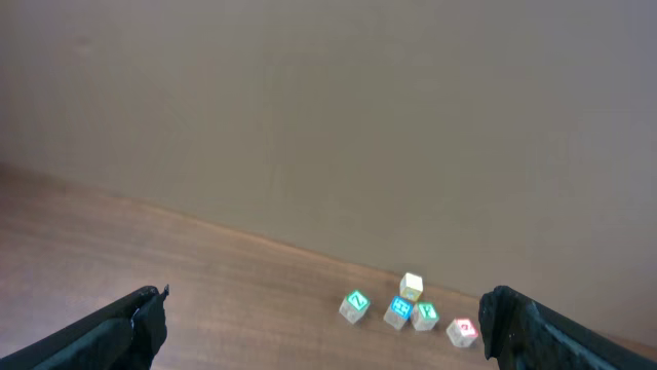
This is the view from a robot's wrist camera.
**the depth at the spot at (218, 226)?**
The camera is 58.8 cm from the spot at (218, 226).

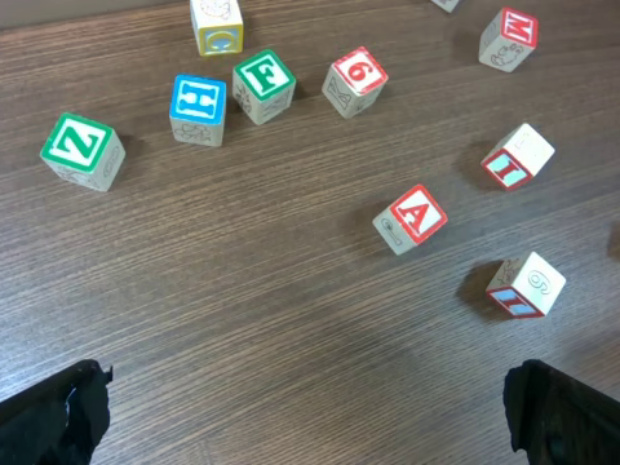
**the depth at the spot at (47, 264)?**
The camera is 24.3 cm from the spot at (47, 264).

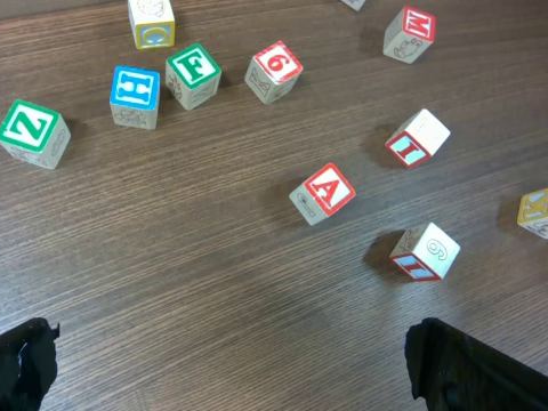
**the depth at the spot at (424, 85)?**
The camera is 35.2 cm from the spot at (424, 85).

